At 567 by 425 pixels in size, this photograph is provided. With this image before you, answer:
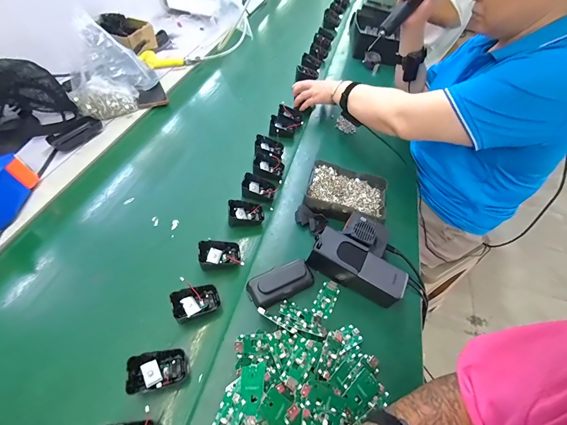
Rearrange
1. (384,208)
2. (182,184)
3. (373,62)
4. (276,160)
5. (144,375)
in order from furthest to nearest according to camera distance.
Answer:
1. (373,62)
2. (182,184)
3. (276,160)
4. (384,208)
5. (144,375)

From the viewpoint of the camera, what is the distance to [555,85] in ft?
1.517

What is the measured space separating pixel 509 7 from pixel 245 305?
2.563ft

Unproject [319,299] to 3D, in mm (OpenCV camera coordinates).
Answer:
(59, 143, 462)

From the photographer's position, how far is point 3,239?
48.2 cm

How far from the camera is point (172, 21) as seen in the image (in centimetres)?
109.5

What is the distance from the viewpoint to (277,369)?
14.63 inches

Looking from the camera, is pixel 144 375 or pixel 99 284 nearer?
pixel 144 375

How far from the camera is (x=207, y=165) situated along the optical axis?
2.328 feet

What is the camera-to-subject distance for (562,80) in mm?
461

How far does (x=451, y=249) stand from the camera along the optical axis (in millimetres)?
734

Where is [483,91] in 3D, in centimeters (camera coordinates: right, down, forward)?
(34.7, -21.0, 48.8)

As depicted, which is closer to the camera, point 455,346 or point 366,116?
point 366,116

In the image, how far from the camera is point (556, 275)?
1378 mm

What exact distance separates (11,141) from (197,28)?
772 millimetres

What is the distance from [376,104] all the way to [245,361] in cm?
55.9

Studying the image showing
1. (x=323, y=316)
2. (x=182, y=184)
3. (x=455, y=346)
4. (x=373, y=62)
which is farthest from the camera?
(x=455, y=346)

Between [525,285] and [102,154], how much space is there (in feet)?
5.858

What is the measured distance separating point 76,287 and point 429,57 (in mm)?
1693

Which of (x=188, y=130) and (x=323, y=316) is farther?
(x=188, y=130)

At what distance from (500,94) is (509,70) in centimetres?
4.0

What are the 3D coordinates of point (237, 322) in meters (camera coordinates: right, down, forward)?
(-0.070, 0.166, 0.424)

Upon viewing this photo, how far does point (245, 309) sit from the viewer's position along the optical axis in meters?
0.438
